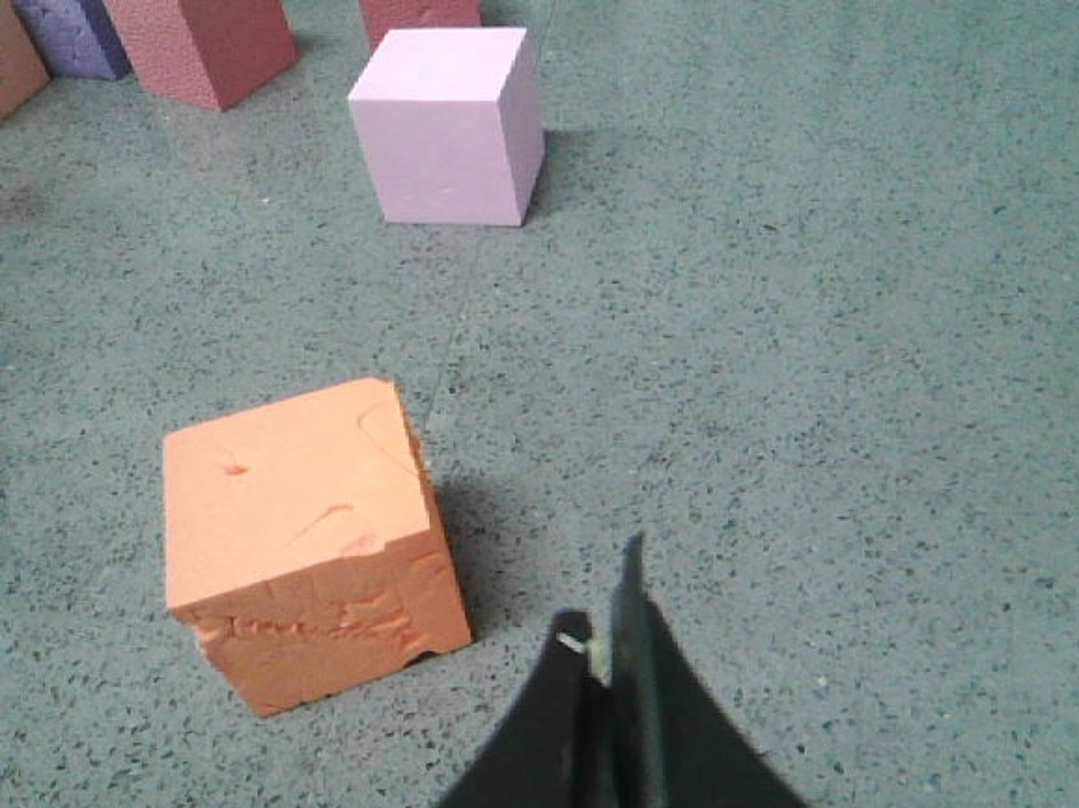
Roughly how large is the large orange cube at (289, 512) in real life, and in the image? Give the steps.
Actual size ≈ 8.2 cm
Opposite edges: (260, 407), (339, 689)
Size in the image = sqrt((339 - 260)^2 + (689 - 407)^2) = 293 px
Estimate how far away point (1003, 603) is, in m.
0.27
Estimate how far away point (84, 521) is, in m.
0.31
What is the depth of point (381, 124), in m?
0.38
